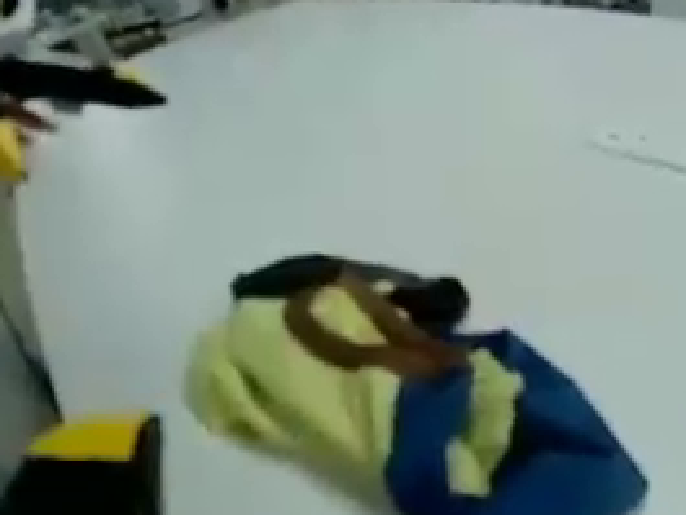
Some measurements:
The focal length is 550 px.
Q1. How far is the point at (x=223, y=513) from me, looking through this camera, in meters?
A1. 0.30 m.

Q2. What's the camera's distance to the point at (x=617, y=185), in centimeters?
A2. 47 cm.

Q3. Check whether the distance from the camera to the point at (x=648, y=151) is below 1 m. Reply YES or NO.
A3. YES.

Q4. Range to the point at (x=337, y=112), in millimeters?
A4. 782 mm.

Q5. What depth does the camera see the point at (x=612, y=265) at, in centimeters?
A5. 39 cm.

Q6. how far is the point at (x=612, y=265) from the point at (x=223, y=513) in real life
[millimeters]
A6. 330 mm.

